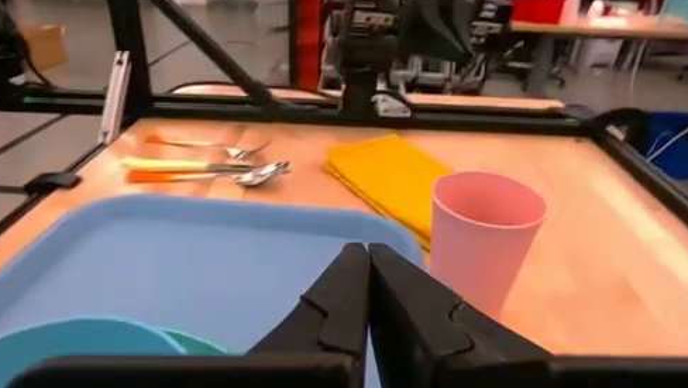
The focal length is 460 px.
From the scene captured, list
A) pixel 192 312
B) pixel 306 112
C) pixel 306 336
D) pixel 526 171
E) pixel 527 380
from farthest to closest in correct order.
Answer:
pixel 306 112, pixel 526 171, pixel 192 312, pixel 306 336, pixel 527 380

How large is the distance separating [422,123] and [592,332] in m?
0.43

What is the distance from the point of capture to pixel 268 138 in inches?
27.01

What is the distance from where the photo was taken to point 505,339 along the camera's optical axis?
0.203 feet

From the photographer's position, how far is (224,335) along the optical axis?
13.90 inches

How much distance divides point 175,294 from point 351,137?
39.4 centimetres

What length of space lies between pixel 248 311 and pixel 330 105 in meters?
0.47

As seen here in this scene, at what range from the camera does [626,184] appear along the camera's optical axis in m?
0.61

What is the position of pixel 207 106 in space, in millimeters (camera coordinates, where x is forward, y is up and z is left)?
(747, 146, 228)

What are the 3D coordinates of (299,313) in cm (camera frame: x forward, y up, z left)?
(7.0, -1.8, 0.7)

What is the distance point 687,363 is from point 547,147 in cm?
73.1

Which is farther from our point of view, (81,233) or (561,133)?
(561,133)

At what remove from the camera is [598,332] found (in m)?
0.38

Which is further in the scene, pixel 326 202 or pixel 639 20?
pixel 639 20

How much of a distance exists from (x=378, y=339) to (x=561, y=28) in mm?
2538

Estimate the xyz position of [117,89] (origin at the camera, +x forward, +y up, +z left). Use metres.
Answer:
(0.677, 0.160, 0.348)

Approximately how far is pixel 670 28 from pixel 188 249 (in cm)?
269.7

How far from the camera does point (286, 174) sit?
59.2cm

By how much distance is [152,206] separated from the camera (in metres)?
0.48

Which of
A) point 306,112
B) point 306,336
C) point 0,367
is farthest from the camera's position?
point 306,112

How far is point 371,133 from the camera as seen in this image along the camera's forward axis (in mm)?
725

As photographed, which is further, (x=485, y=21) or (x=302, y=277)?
(x=485, y=21)

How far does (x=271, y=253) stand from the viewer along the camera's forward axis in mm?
443
